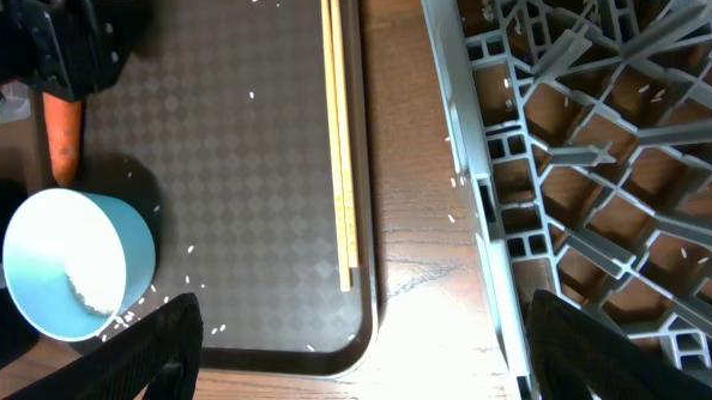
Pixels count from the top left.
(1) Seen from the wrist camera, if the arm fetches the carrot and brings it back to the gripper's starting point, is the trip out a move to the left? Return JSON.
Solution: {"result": "yes"}
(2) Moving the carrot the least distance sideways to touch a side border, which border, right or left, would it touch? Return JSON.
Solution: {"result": "left"}
